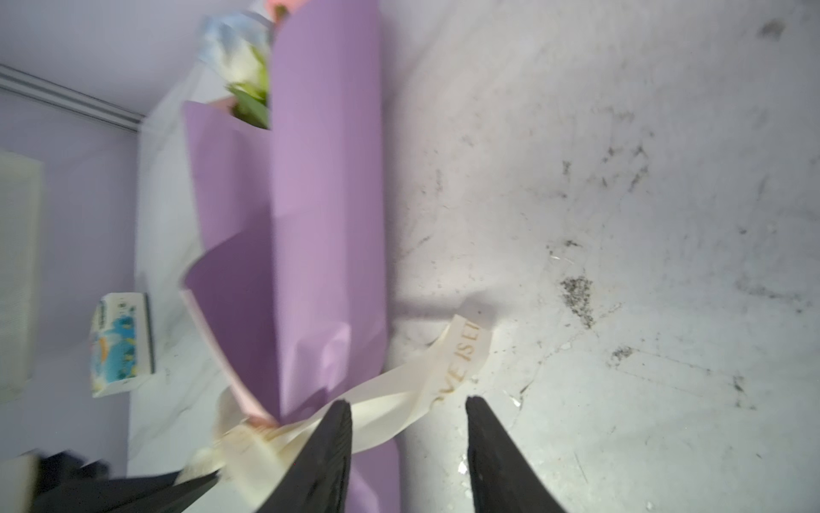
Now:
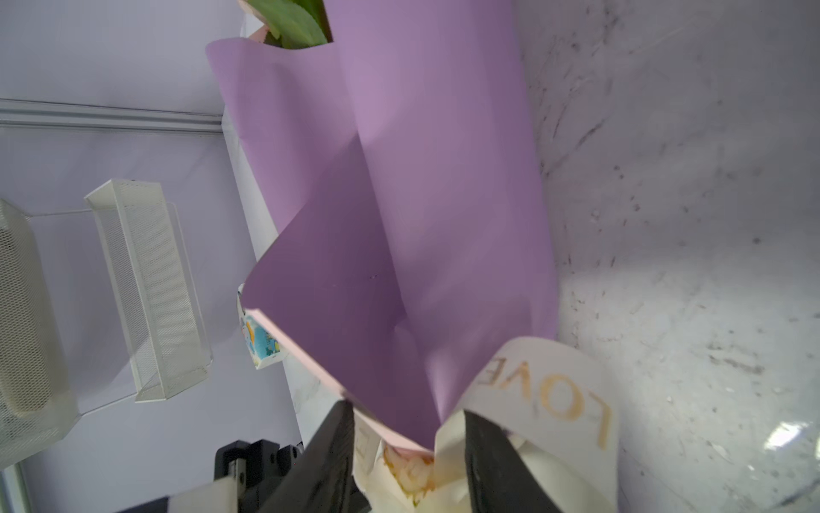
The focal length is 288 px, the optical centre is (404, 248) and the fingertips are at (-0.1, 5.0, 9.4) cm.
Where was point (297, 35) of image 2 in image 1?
[260, 120]
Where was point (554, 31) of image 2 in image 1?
[415, 180]
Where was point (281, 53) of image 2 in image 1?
[244, 125]
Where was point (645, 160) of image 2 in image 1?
[445, 262]
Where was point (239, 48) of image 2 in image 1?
[211, 113]
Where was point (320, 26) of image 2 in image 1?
[267, 118]
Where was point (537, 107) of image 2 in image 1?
[402, 217]
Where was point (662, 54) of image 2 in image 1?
[456, 212]
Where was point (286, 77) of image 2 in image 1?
[242, 143]
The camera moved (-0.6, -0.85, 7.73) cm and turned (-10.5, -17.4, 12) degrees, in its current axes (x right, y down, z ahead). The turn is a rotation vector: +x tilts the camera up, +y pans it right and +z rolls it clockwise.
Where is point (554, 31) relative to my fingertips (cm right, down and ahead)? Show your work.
Match in image 1: (415, 180)
Lens distortion: small
Without the rotation = (415, 180) rotated by (10.5, 17.4, -12) degrees = (487, 105)
Parallax in y = 105 - 31 = 74 px
Pixels from centre = 105 - 248 = -143 px
Depth = (focal length · move down - pixels from centre · move ahead) / parallax = (288 · (-0.85) - (-143) · 7.73) / 74 = (-244.8 - (-1105.39)) / 74 = 860.59 / 74 = 11.6 cm
Right of the camera ≈ 6.0 cm
Down from the camera ≈ -8.2 cm
Offset = (right, down, depth) - fingertips = (6.0, -8.2, 11.6) - (-0.1, 5.0, 9.4) = (6.1, -13.2, 2.2) cm
Between the fingers? no
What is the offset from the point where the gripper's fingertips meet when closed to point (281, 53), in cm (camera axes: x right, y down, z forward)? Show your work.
Match in image 1: (244, 125)
Lens distortion: small
Without the rotation = (244, 125) rotated by (10.5, 17.4, -12) degrees = (311, 105)
Parallax in y = 105 - 53 = 52 px
Pixels from centre = 105 - 248 = -143 px
Depth = (focal length · move down - pixels from centre · move ahead) / parallax = (288 · (-0.85) - (-143) · 7.73) / 52 = (-244.8 - (-1105.39)) / 52 = 860.59 / 52 = 16.5 cm
Right of the camera ≈ -7.1 cm
Down from the camera ≈ -10.5 cm
Offset = (right, down, depth) - fingertips = (-7.1, -10.5, 16.5) - (-0.1, 5.0, 9.4) = (-7.0, -15.5, 7.1) cm
Between the fingers? no
